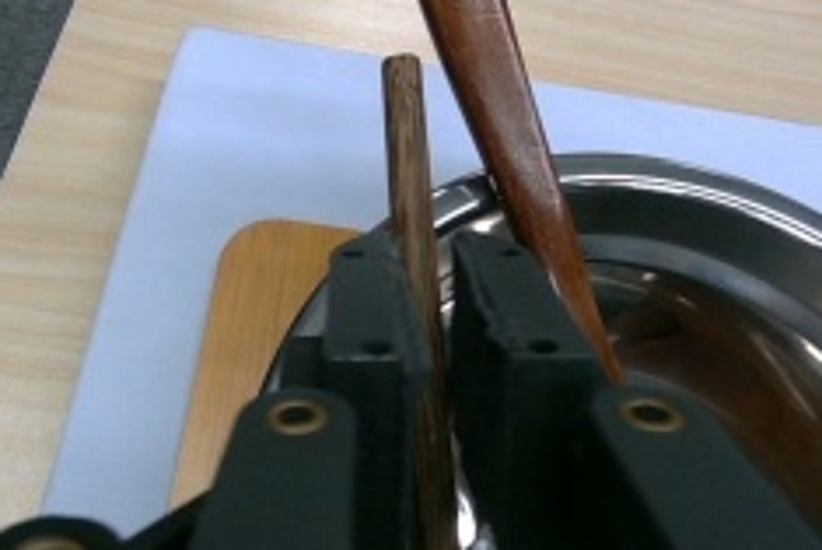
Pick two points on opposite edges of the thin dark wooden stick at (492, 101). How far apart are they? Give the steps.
Actual size ≈ 1.0 cm
Edge pixels: (463, 110), (531, 90)
Apparent size = √((531 - 463)² + (110 - 90)²) = 71 px
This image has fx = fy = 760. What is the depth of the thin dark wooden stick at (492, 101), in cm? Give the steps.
Depth = focal length × actual size / apparent size = 760 × 1.0 / 71 = 10.7 cm
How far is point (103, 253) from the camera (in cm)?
19.4
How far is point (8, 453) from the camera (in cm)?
16.6
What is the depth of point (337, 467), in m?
0.06
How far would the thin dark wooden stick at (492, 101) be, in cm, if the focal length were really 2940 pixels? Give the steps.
Depth = focal length × actual size / apparent size = 2940 × 1.0 / 71 = 41.4 cm
